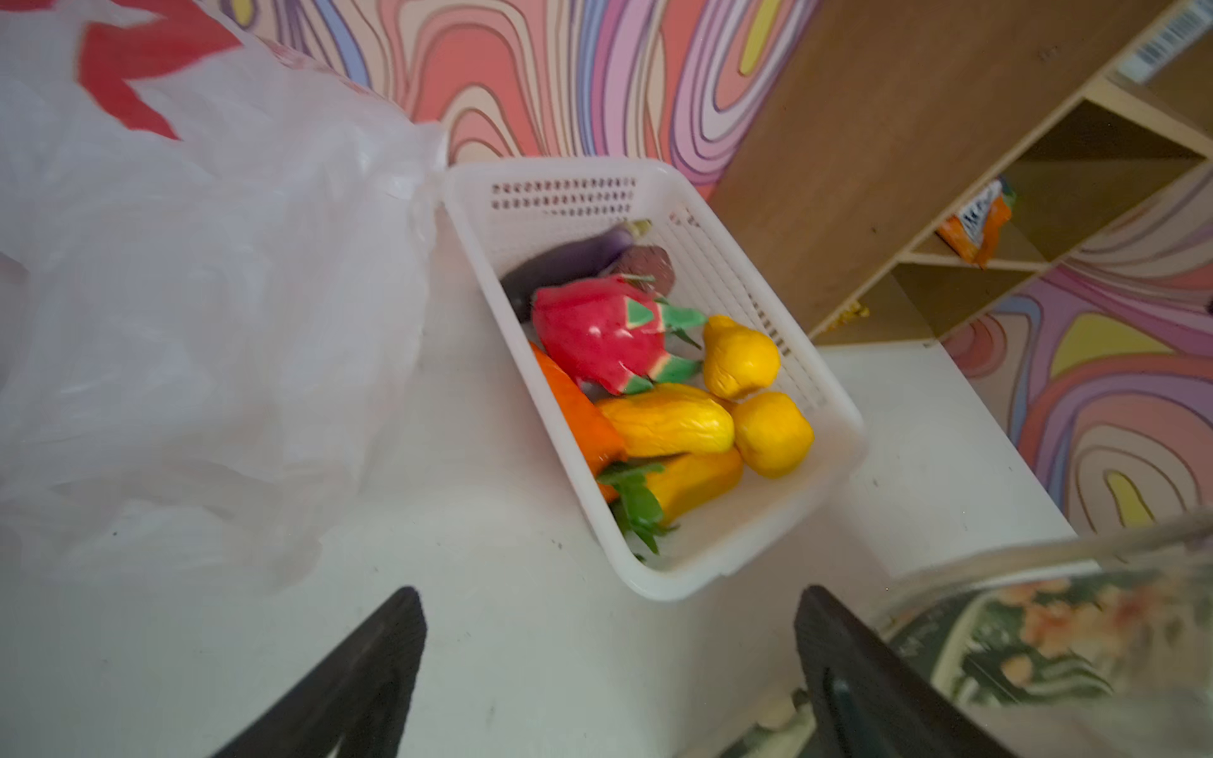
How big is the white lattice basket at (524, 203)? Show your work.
Physical span: about 35.8 cm
Opposite edges: (573, 159), (763, 549)
Apparent span = sqrt((763 - 573)^2 + (549 - 159)^2) = 434 px
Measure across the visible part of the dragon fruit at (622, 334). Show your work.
Physical span: about 12.1 cm
Opposite edges: (543, 342), (687, 328)
Apparent span = sqrt((687 - 543)^2 + (342 - 328)^2) = 145 px
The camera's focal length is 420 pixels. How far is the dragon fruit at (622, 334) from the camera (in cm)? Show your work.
Distance = focal length * physical span / apparent span = 420 * 12.1 / 145 = 35.0 cm
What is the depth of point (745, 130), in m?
0.571
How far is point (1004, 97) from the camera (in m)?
0.328
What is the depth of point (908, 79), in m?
0.387
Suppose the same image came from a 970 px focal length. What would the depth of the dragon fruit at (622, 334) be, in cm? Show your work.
Distance = focal length * physical span / apparent span = 970 * 12.1 / 145 = 80.9 cm
